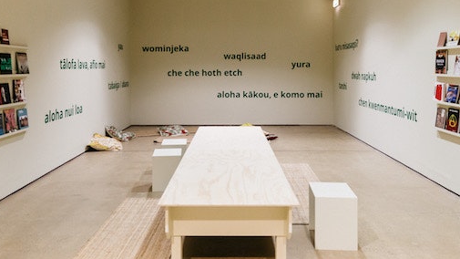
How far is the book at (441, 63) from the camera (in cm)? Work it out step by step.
Opposite edges: (441, 49), (441, 74)
Physical size: about 28.2 cm
Size in the image = 74 - 49 = 25 px
Focal length: about 360 px
Distance from the camera = focal length * physical size / size in the image = 360 * 28.2 / 25 = 406.1 cm
